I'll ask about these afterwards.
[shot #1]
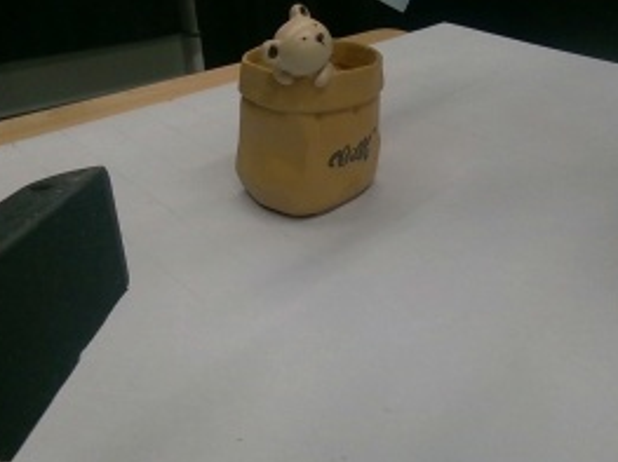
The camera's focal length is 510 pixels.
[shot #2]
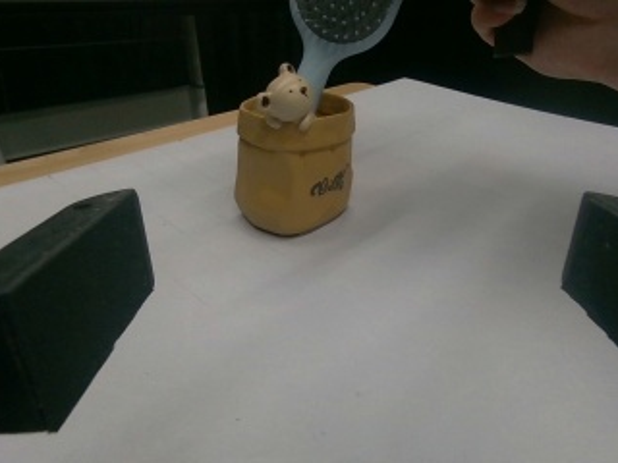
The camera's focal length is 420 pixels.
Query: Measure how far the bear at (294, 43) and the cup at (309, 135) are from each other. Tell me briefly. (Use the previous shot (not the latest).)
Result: roughly 1.8 in
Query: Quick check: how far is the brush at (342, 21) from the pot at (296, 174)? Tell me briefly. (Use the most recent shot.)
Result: About 3.9 in, straight-line.
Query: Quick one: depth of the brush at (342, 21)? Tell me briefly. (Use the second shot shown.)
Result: It's roughly 10.1 in from the lens.
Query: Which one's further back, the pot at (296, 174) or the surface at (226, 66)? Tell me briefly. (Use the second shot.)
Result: The surface at (226, 66) lies farther out.
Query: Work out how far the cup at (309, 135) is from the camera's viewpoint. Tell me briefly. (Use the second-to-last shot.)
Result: About 10.0 in.
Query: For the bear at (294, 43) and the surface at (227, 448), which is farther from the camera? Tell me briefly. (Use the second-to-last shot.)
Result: The bear at (294, 43), by depth.
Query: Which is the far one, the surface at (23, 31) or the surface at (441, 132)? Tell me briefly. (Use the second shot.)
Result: The surface at (23, 31) is further.
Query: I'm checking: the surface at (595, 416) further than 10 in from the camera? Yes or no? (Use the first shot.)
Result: no
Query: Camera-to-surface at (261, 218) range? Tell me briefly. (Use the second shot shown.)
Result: It's 10.9 in away.
